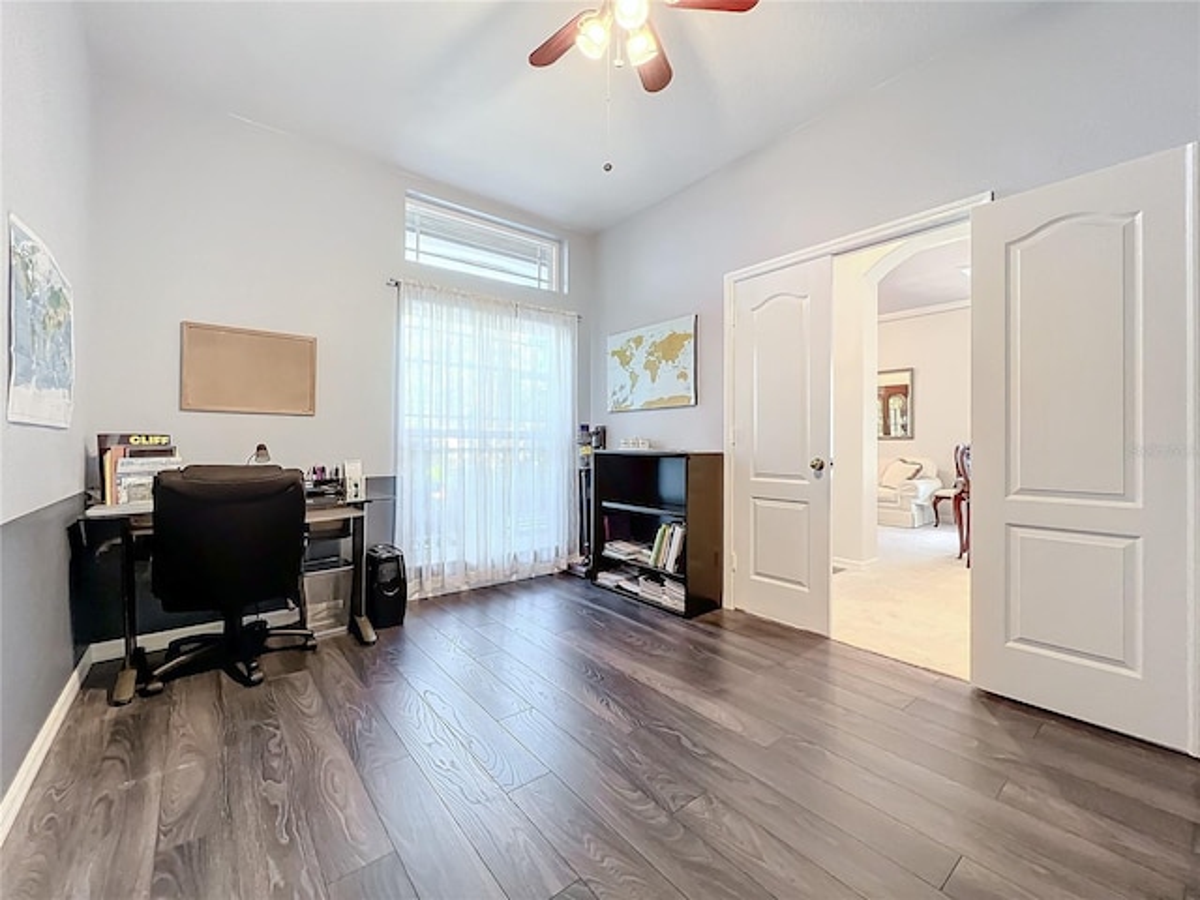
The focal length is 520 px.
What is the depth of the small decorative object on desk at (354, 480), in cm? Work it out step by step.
Endpoints: (352, 460), (356, 501)
Real span ≈ 25.0 cm
Apparent span = √((356 − 352)² + (501 − 460)²) = 41 px
Depth = focal length × real span / apparent span = 520 × 25.0 / 41 = 317.1 cm
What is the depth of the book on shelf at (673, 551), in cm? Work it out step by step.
Endpoints: (677, 523), (666, 572)
Real span ≈ 33.0 cm
Apparent span = √((677 − 666)² + (572 − 523)²) = 50 px
Depth = focal length × real span / apparent span = 520 × 33.0 / 50 = 343.2 cm
